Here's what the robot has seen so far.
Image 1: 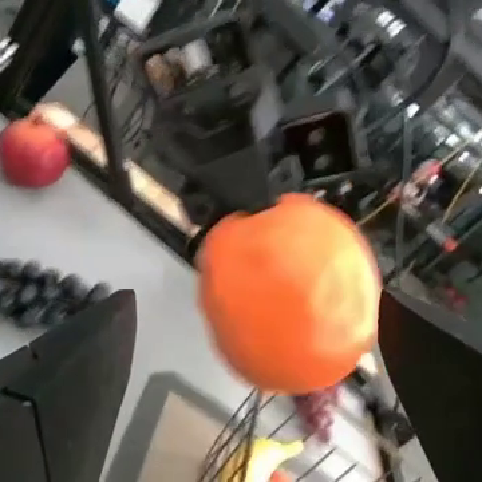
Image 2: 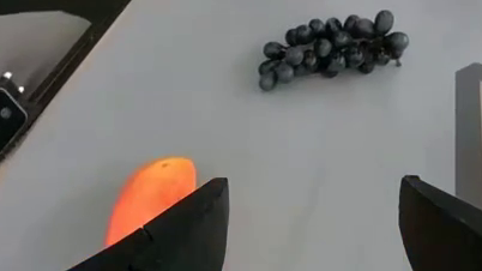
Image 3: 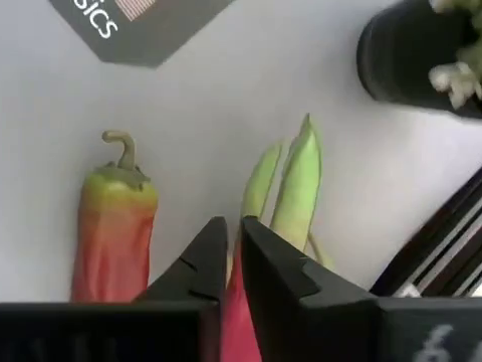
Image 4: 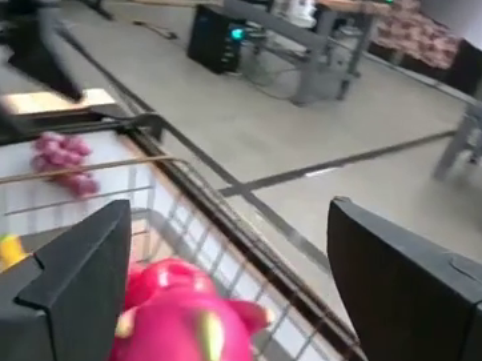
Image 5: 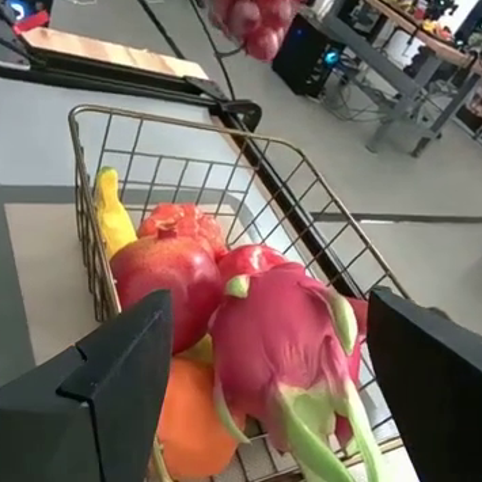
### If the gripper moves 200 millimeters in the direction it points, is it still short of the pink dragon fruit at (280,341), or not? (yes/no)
no

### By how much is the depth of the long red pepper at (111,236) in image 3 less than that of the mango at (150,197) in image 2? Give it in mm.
98 millimeters

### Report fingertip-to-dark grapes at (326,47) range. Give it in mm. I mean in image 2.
~274 millimeters

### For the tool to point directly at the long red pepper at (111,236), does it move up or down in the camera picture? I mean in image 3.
down

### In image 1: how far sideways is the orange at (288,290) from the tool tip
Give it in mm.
right 10 millimeters

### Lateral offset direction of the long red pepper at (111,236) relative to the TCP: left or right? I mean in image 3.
left

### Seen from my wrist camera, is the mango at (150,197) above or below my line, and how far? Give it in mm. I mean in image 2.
down 75 millimeters

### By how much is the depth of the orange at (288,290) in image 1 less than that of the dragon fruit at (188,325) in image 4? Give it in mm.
108 millimeters

